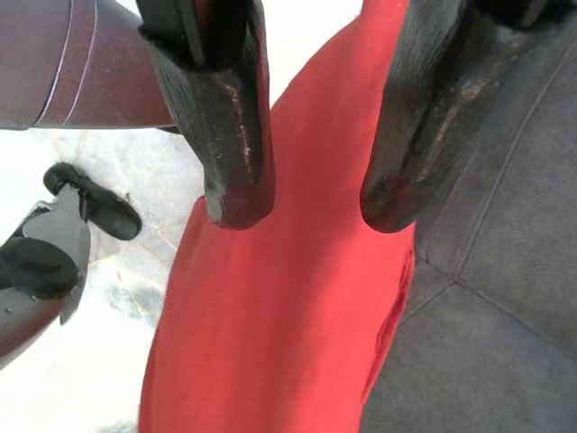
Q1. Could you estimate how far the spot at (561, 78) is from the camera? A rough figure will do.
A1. 14 inches

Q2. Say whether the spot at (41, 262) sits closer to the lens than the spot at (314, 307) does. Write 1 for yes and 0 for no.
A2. 0

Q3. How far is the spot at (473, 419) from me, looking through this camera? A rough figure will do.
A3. 14 inches

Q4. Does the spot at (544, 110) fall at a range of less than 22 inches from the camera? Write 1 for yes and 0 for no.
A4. 1

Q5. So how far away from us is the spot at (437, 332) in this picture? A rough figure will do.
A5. 15 inches

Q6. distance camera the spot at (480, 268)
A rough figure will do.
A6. 14 inches

